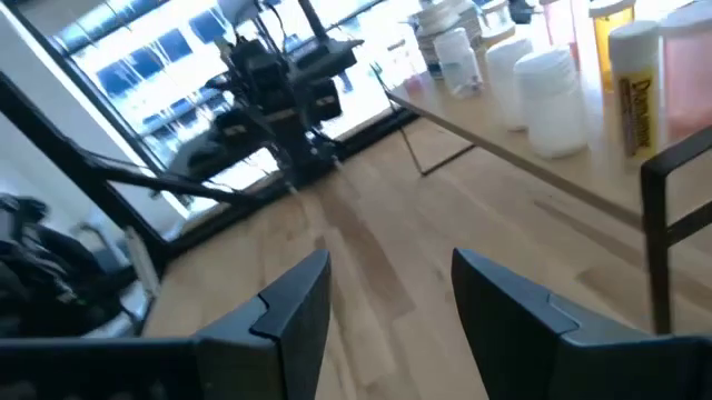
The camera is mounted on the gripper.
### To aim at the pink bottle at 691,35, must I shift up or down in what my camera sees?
up

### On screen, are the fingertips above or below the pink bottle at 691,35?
below

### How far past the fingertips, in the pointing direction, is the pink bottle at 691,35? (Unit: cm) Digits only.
9.8

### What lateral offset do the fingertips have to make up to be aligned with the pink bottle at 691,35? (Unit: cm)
15.1 to the right

